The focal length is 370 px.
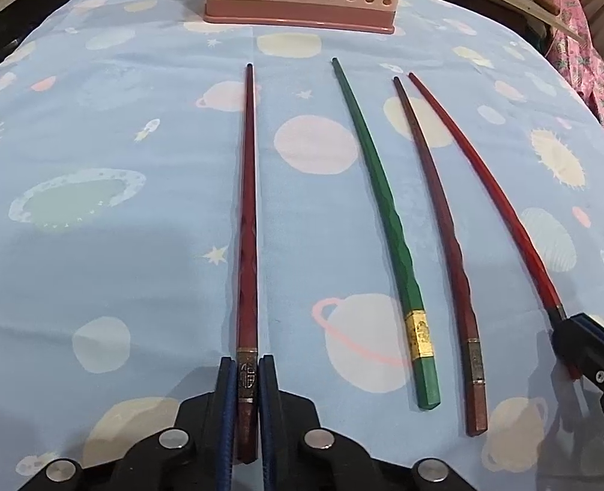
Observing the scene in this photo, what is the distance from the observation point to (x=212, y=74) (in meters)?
0.227

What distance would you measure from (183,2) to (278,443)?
0.398 meters

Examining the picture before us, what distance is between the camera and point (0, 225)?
0.142m

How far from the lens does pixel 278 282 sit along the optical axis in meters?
0.149

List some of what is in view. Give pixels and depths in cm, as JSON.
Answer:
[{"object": "space-print tablecloth", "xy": [65, 272], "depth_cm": 13.5}, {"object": "dark red chopstick", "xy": [247, 212], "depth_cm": 16.5}, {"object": "green chopstick", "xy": [383, 217], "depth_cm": 17.6}]

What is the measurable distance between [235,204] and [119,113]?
104 millimetres

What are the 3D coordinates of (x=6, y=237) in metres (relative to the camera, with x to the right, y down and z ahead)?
(-0.144, -0.007, 0.139)

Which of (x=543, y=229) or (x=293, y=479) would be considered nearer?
(x=293, y=479)

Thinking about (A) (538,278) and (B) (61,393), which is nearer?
(B) (61,393)

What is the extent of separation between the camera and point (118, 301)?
13.3 centimetres

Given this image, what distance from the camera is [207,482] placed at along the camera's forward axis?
60mm

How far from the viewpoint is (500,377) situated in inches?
5.50

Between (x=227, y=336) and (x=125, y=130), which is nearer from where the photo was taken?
(x=227, y=336)

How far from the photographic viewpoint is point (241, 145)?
191mm

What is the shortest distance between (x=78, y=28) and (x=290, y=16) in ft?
0.681

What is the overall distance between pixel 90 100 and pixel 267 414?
0.734ft

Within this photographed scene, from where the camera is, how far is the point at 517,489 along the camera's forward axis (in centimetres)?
11.2

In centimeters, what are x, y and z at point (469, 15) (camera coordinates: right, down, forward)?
(26.9, -35.1, 44.5)
